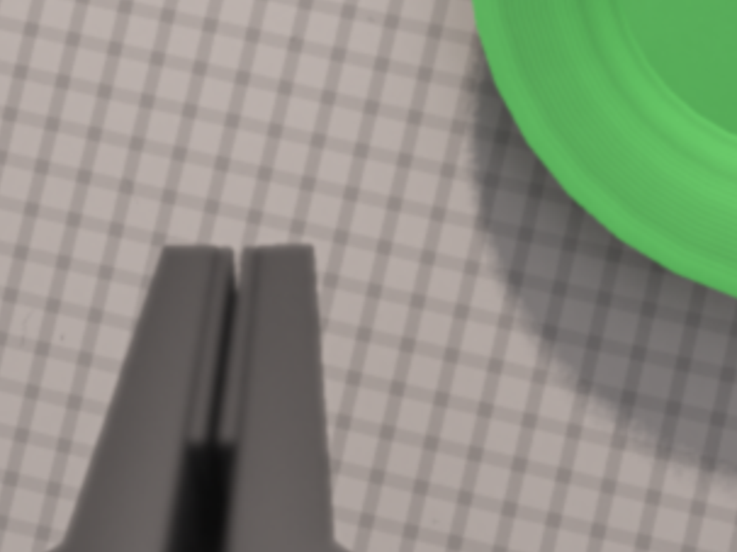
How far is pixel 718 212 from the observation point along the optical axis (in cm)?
19.7

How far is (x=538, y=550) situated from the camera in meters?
0.213

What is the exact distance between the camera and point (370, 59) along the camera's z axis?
21.0 centimetres

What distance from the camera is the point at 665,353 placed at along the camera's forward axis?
0.691 ft

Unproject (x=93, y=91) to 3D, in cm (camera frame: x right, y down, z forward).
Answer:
(-6.1, -4.1, 21.1)

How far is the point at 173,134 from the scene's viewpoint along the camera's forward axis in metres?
0.211

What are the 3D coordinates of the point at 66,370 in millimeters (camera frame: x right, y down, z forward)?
(-66, 21, 213)

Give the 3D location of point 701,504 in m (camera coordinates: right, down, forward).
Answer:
(0.071, 0.049, 0.212)

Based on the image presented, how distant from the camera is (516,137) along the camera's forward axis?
210 mm

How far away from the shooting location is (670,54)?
0.671 feet

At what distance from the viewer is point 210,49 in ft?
0.689

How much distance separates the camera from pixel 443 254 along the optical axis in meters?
0.211
